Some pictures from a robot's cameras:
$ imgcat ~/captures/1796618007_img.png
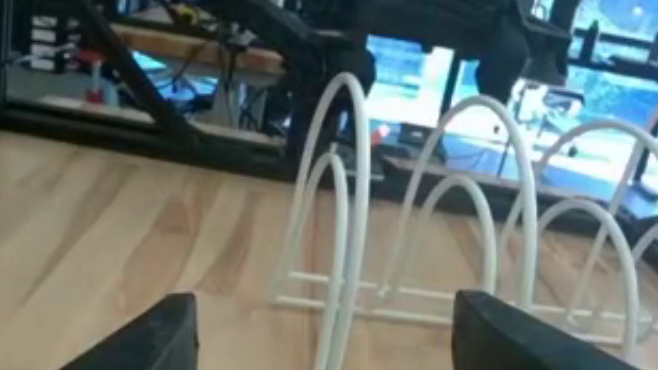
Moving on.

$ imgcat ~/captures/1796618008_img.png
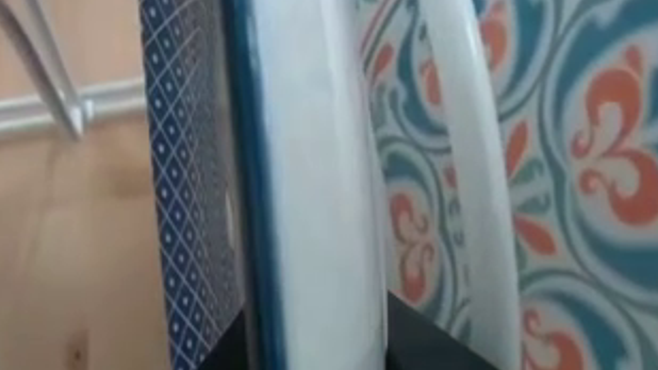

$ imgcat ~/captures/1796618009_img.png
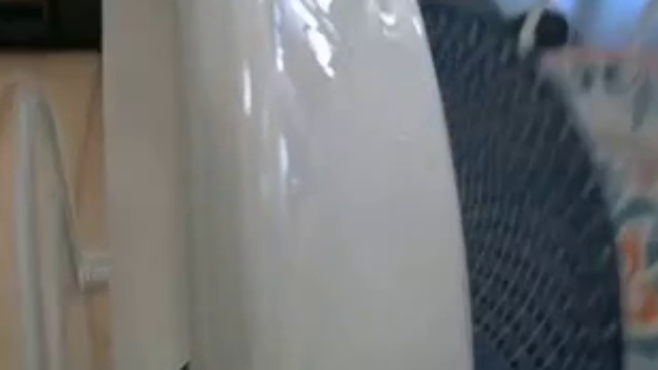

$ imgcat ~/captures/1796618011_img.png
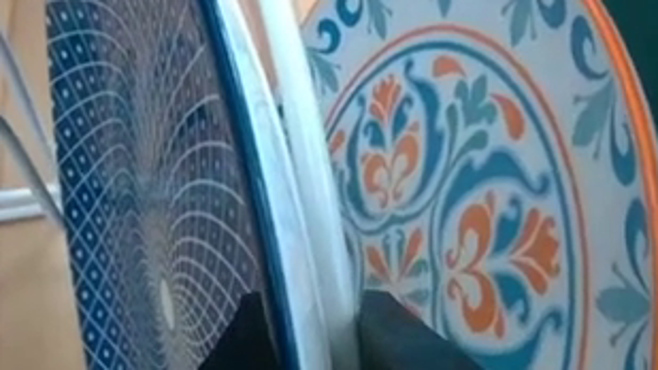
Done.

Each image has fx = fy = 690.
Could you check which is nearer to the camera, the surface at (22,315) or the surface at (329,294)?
surface at (329,294)
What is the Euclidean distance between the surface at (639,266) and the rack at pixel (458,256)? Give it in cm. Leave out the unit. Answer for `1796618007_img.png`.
21.0
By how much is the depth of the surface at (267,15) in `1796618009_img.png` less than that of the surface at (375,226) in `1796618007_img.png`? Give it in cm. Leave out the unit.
61.0
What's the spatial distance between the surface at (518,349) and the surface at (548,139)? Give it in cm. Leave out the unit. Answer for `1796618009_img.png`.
5.0
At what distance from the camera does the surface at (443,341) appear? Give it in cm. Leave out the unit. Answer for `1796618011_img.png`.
8.7
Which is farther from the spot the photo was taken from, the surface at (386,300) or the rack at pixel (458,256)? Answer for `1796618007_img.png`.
rack at pixel (458,256)
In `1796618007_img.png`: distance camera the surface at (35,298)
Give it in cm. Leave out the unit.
42.1
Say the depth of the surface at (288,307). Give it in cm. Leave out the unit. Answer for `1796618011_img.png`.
8.0
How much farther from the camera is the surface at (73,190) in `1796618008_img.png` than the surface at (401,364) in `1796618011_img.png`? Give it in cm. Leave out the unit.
19.7
